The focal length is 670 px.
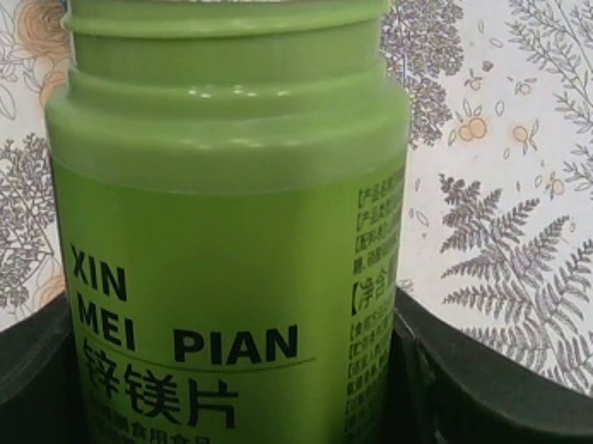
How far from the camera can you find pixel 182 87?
71mm

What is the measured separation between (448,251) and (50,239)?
0.20 meters

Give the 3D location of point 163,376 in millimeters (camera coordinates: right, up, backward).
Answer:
(-16, -19, -83)

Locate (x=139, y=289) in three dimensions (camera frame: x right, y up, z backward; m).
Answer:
(-0.019, -0.008, -0.079)

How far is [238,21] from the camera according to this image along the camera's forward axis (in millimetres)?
68

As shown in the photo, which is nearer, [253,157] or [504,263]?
[253,157]

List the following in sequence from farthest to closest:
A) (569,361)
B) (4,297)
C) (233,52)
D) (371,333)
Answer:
(569,361), (4,297), (371,333), (233,52)

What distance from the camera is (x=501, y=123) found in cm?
36.5

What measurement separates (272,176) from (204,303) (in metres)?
0.02

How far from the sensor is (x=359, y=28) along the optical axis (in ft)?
0.25

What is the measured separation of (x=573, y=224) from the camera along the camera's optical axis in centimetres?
36.0

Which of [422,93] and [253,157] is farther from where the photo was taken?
[422,93]

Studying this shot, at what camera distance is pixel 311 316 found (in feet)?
0.27

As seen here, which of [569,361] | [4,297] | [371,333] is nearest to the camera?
[371,333]

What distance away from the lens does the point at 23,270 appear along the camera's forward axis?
0.31m

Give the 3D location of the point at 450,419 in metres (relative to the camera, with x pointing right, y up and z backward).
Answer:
(0.018, -0.023, -0.081)

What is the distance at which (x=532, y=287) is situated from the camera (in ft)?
1.15

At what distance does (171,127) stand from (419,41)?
0.32 metres

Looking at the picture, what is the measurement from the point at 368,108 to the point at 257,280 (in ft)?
0.08

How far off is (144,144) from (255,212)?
0.047ft

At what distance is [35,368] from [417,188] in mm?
282

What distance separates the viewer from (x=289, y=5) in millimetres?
69

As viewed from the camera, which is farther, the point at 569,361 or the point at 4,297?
the point at 569,361
